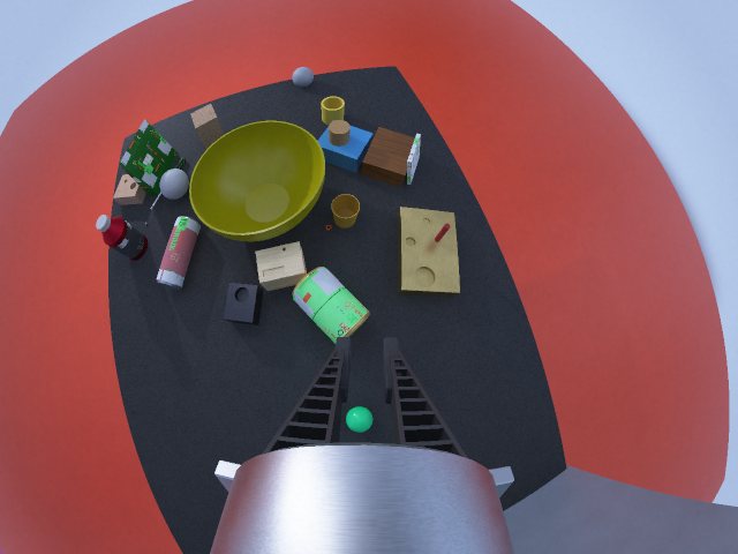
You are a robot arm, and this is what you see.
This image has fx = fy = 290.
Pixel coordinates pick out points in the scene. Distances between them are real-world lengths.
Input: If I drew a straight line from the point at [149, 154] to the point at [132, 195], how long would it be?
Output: 10 centimeters
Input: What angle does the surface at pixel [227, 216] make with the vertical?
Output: 47 deg
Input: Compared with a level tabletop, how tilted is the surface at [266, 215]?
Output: 1 deg
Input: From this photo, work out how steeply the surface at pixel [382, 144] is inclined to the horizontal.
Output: 0 deg
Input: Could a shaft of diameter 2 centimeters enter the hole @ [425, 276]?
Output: Yes
